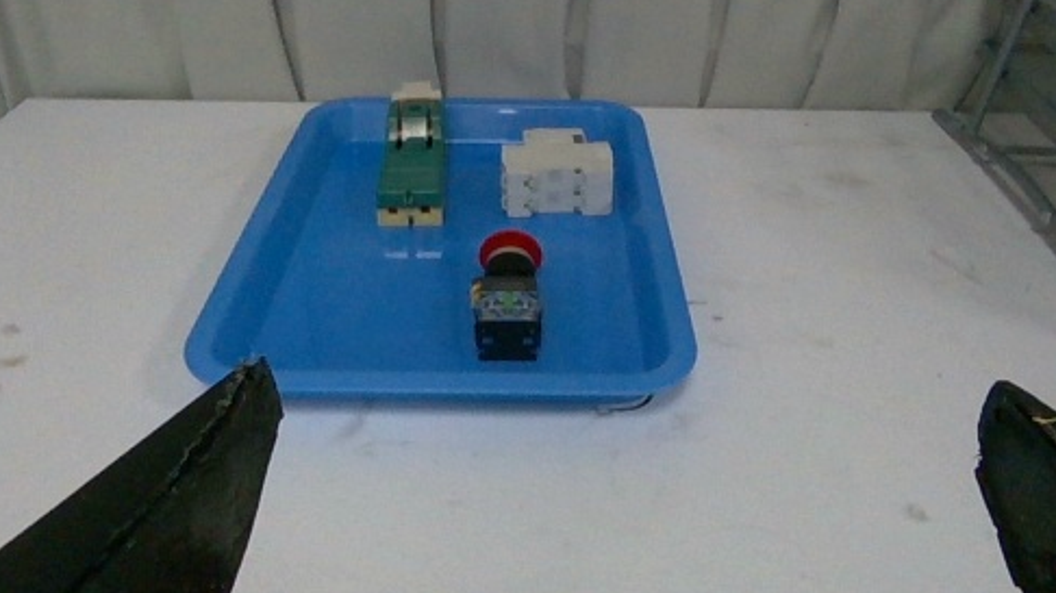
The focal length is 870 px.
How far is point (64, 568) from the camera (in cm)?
6.7
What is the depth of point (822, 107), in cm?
75.5
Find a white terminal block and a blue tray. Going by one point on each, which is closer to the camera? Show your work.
White terminal block: at (559, 172), depth: about 59.5 cm
Blue tray: at (350, 303), depth: about 53.0 cm
Compare the depths: 53.0 < 59.5
Closer to the camera: blue tray
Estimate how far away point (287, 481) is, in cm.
41.7
